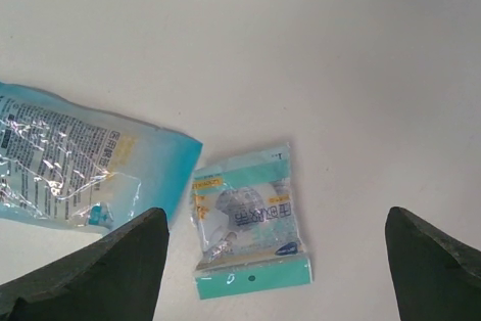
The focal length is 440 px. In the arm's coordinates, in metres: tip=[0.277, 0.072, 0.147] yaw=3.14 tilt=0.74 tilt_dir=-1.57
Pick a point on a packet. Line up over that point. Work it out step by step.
Packet: at (33, 159)
Going straight down, the gripper lands at: (278, 161)
Offset right in the picture ≈ -0.153 m
Offset up in the picture ≈ 0.002 m
Picture right, in the arm's axes = (cos(yaw), sin(yaw)) = (cos(3.14), sin(3.14)) = (-1.000, 0.002)
Picture up, in the arm's axes = (-sin(yaw), cos(yaw)) = (-0.002, -1.000)
Move = offset right * picture right + offset up * picture up = -0.153 * (-1.000, 0.002) + 0.002 * (-0.002, -1.000) = (0.153, -0.002) m
Target = tip + move = (0.277, 0.072) + (0.153, -0.002) = (0.430, 0.070) m
Length of the move = sqrt(0.153^2 + (-0.002)^2) = 0.153 m
Lined up before the move (within 0.02 m)? 0.153 >= 0.02, so no
